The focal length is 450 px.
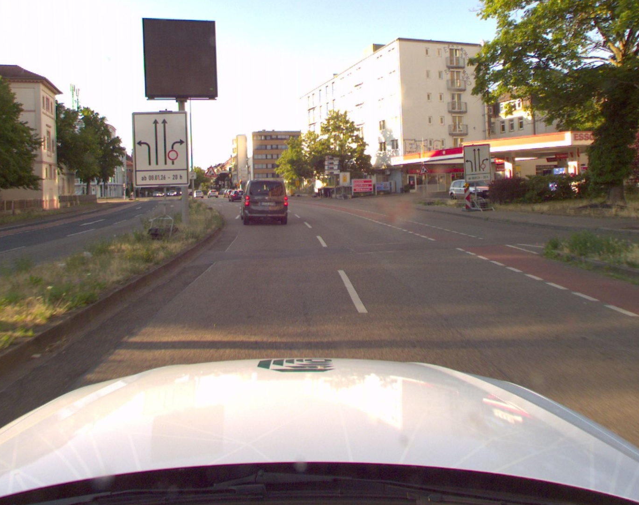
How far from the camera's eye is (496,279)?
779cm

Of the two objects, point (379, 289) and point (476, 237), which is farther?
point (476, 237)

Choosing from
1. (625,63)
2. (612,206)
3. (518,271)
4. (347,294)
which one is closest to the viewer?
(347,294)

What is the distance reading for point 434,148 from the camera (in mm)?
55277

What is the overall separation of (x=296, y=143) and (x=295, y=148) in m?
1.18

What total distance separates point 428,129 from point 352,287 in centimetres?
5149

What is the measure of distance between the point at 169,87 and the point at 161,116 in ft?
12.1

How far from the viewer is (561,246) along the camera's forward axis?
10.2 meters

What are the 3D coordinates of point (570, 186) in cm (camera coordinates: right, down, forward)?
(1376, -368, 2586)

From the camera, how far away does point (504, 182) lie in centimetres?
2520

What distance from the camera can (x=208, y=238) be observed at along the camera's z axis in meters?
12.8

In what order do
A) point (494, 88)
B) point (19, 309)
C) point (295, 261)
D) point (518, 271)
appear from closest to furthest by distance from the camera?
point (19, 309) → point (518, 271) → point (295, 261) → point (494, 88)

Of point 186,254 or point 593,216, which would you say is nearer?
point 186,254

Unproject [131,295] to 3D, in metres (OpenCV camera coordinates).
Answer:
(-2.72, 0.60, 6.48)

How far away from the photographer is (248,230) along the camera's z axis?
15.8m

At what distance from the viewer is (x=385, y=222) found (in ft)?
61.9

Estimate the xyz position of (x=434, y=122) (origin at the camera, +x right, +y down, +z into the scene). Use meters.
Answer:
(13.85, -15.67, 54.80)

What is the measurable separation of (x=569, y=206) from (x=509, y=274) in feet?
48.3

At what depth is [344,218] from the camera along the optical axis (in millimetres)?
21275

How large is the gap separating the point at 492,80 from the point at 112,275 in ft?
51.8

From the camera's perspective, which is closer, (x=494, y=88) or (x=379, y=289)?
(x=379, y=289)

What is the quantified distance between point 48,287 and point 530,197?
952 inches

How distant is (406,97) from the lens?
174 feet
